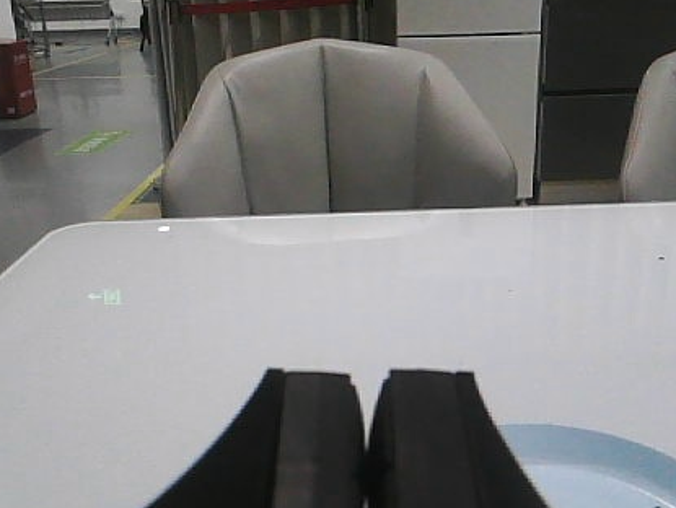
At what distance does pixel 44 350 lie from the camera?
2.023ft

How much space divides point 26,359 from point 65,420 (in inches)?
4.24

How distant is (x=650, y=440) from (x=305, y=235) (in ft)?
1.536

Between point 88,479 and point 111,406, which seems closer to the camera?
point 88,479

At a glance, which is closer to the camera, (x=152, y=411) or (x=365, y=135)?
(x=152, y=411)

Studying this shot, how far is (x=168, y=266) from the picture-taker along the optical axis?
78.4cm

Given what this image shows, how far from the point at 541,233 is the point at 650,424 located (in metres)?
0.371

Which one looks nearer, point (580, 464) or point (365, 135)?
point (580, 464)

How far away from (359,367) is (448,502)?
1.590ft

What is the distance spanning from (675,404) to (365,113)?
77.1 cm

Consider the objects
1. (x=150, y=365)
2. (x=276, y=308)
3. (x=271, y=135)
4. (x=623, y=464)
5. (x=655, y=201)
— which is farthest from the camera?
(x=271, y=135)

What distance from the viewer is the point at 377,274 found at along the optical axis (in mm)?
740

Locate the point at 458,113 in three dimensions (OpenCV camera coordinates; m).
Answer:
(0.174, -0.203, 1.143)

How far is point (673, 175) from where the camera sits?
1.033 meters

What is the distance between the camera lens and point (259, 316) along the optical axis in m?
0.660

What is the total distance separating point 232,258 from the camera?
796 mm

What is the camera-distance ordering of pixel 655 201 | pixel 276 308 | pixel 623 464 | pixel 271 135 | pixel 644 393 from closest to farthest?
1. pixel 623 464
2. pixel 644 393
3. pixel 276 308
4. pixel 655 201
5. pixel 271 135

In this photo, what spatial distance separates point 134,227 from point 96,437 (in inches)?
17.42

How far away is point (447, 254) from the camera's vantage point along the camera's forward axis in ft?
2.555

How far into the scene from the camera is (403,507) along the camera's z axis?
8.3 centimetres

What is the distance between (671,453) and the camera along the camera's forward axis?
1.481ft

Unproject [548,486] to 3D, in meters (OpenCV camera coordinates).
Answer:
(0.114, 0.126, 0.431)

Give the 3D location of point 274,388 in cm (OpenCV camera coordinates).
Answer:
(-0.9, 1.8, 10.9)
